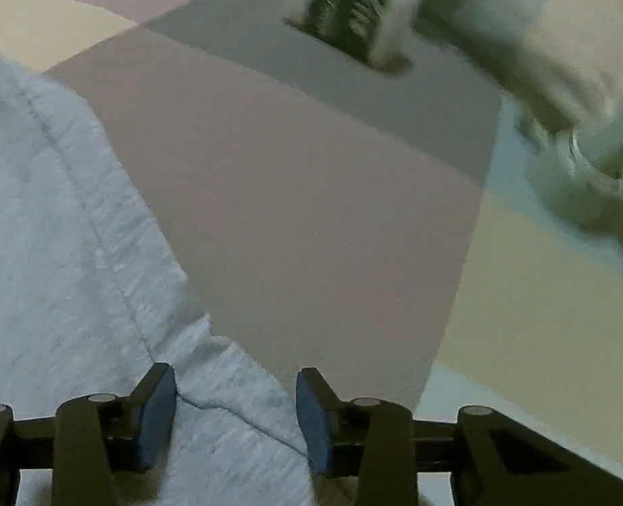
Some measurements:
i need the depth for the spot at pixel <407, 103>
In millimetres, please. Depth: 299 mm.
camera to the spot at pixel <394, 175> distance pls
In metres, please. Approximately 0.250 m.
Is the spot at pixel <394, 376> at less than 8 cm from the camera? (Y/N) N
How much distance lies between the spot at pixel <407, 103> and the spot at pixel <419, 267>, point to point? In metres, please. Just about 0.128 m.
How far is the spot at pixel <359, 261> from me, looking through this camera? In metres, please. That's 0.209 m.
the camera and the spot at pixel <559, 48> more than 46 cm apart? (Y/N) N
